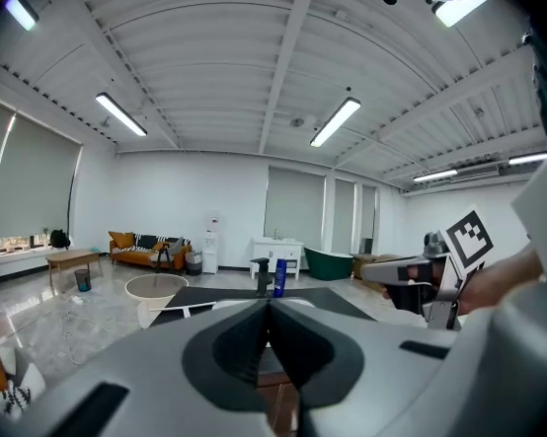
**Question:** distance camera the spot at (184, 310)
I need it in feet.
**Answer:** 1.3 feet

**Question:** how far between the spot at pixel (226, 211) and the spot at (184, 310)
I need it in feet.
**Answer:** 9.3 feet

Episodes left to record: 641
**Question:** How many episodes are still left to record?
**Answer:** 641 episodes

**Question:** State how much farther from the camera the spot at pixel (320, 231) is than the spot at pixel (175, 106). I need it in feet.
**Answer:** 6.3 feet

**Question:** How far from the spot at pixel (401, 198) is the spot at pixel (153, 197)? I need it in feet.
**Answer:** 23.3 feet

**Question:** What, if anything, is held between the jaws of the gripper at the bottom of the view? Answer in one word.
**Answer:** Nothing

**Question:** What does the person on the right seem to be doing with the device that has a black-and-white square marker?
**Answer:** Holding a hand-held gripper

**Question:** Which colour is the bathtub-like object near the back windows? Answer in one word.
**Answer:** Green

